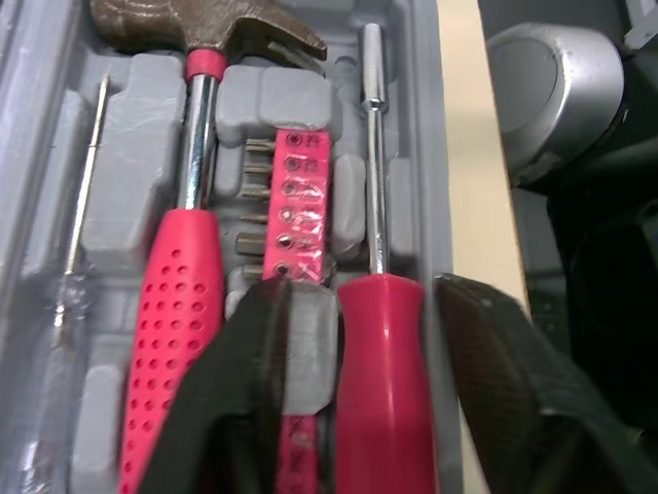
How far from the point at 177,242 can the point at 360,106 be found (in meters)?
0.066

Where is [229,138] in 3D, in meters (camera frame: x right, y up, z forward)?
(-0.027, 0.030, 0.110)

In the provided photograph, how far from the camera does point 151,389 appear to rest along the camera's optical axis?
0.295ft

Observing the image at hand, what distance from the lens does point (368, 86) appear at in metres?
0.118

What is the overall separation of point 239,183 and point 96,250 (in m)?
0.039

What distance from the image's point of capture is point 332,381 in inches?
3.64

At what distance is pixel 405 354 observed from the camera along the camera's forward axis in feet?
0.301

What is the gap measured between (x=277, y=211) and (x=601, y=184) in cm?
18.5

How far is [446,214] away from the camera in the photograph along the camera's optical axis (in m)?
0.106

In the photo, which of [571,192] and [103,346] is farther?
[571,192]

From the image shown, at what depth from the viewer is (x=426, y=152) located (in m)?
0.110

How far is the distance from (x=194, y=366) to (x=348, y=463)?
0.042 meters

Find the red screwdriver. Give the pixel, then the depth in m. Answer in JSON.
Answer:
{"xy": [375, 391], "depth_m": 0.086}

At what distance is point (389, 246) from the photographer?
10.5 centimetres

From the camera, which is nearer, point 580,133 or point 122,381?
point 122,381

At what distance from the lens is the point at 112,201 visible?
0.101 m

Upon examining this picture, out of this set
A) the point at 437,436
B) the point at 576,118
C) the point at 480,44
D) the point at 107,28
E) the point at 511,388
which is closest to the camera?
the point at 511,388

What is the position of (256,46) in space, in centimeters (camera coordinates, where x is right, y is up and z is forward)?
(-2.3, 6.2, 12.4)
